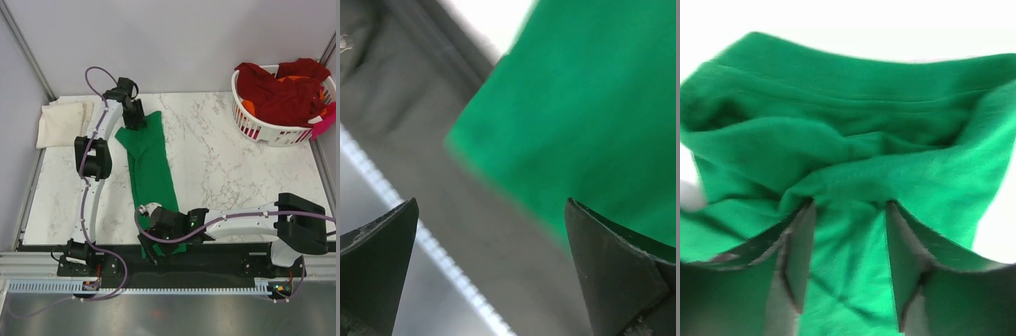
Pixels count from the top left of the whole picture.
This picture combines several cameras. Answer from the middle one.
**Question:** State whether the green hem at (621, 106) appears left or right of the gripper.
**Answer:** right

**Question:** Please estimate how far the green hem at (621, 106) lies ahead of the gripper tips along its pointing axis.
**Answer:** 0.037 m

